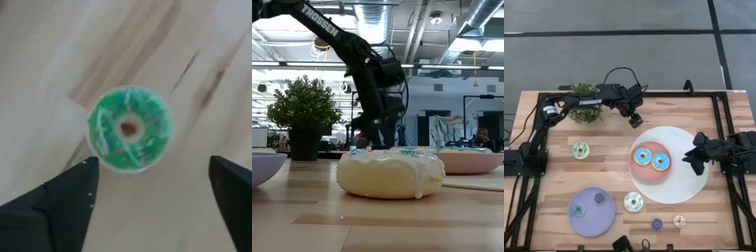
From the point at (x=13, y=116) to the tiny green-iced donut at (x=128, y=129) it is 7 cm.
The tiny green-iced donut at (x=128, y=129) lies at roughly 13 cm from the camera.
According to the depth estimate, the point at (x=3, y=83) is 14 cm from the camera.
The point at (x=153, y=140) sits 13 cm from the camera.
